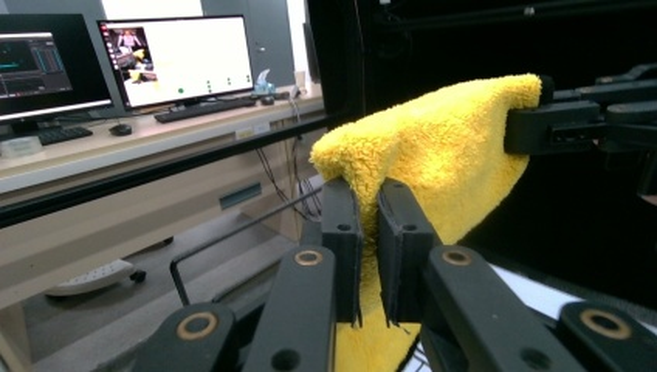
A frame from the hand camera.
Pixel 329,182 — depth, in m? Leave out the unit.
0.108
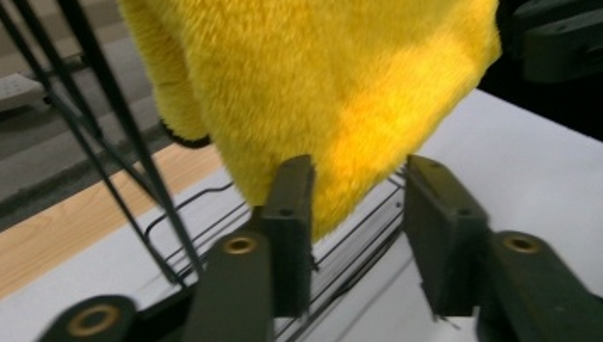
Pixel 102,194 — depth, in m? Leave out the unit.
0.413
